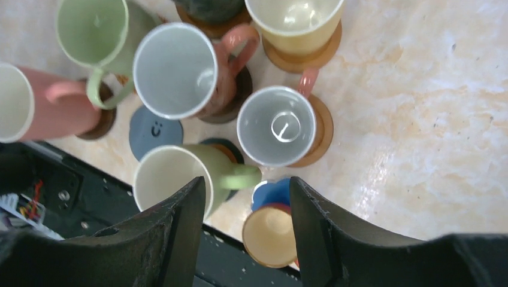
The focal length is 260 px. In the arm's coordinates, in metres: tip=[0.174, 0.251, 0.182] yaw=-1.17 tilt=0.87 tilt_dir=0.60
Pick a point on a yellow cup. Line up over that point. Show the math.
Yellow cup: pixel (297, 23)
Going straight down, the gripper lands at: (269, 167)
Offset right in the image ≈ 0.017 m
Offset up in the image ≈ 0.161 m
Image right, in the arm's axes = (cos(yaw), sin(yaw)) = (cos(-1.17), sin(-1.17)) = (0.390, -0.921)
Image up, in the arm's axes = (-sin(yaw), cos(yaw)) = (0.921, 0.390)
Move = offset right · image right + offset up · image up = 0.017 · (0.390, -0.921) + 0.161 · (0.921, 0.390) = (0.155, 0.047) m
Goal = tip + move = (0.174, 0.251) + (0.155, 0.047) = (0.329, 0.298) m
Length of the move = √(0.155² + 0.047²) = 0.162 m
Lined up before the move (within 0.02 m)? 0.162 ≥ 0.02, so no
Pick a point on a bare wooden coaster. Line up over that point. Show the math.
Bare wooden coaster: pixel (321, 143)
Going straight down, the gripper lands at: (269, 167)
Offset right in the image ≈ 0.046 m
Offset up in the image ≈ 0.021 m
Image right, in the arm's axes = (cos(yaw), sin(yaw)) = (cos(-1.17), sin(-1.17)) = (0.390, -0.921)
Image up, in the arm's axes = (-sin(yaw), cos(yaw)) = (0.921, 0.390)
Move = offset right · image right + offset up · image up = 0.046 · (0.390, -0.921) + 0.021 · (0.921, 0.390) = (0.037, -0.034) m
Goal = tip + move = (0.174, 0.251) + (0.037, -0.034) = (0.211, 0.217) m
Length of the move = √(0.037² + (-0.034)²) = 0.050 m
Lined up before the move (within 0.02 m)? 0.050 ≥ 0.02, so no
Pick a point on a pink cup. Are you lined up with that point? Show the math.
Pink cup: pixel (48, 112)
Going straight down, the gripper lands at: (269, 167)
Offset right in the image ≈ -0.240 m
Offset up in the image ≈ 0.053 m
Image right, in the arm's axes = (cos(yaw), sin(yaw)) = (cos(-1.17), sin(-1.17)) = (0.390, -0.921)
Image up, in the arm's axes = (-sin(yaw), cos(yaw)) = (0.921, 0.390)
Move = offset right · image right + offset up · image up = -0.240 · (0.390, -0.921) + 0.053 · (0.921, 0.390) = (-0.045, 0.242) m
Goal = tip + move = (0.174, 0.251) + (-0.045, 0.242) = (0.129, 0.493) m
Length of the move = √((-0.045)² + 0.242²) = 0.246 m
Lined up (within 0.02 m)? 0.246 ≥ 0.02, so no
